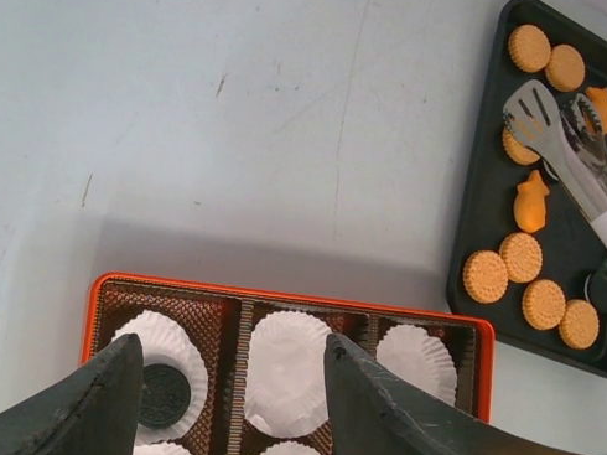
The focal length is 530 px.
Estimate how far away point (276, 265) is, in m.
0.44
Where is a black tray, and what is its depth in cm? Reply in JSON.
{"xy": [572, 248], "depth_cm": 54.5}
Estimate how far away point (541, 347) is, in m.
0.50
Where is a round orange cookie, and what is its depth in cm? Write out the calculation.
Position in the image: (484, 277)
Endpoints: (485, 251), (485, 303)
Span in pixels = 303 - 251 = 52 px
True span ≈ 4.8 cm
Distance = focal length × true span / span in pixels = 530 × 4.8 / 52 = 48.9 cm
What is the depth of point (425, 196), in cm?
49.0
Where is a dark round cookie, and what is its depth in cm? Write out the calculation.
Position in the image: (167, 391)
Endpoints: (162, 428), (168, 366)
Span in pixels = √((168 - 162)² + (428 - 366)²) = 62 px
True span ≈ 4.4 cm
Distance = focal length × true span / span in pixels = 530 × 4.4 / 62 = 37.6 cm
